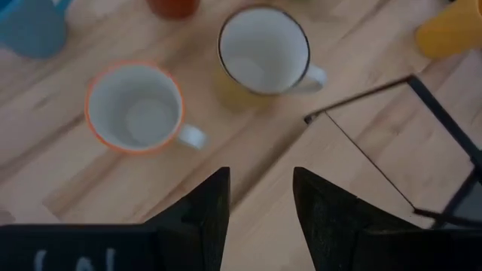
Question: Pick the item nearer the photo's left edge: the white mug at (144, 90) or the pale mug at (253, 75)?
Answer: the white mug

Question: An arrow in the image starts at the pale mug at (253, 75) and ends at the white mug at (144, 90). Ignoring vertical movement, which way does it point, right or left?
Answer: left

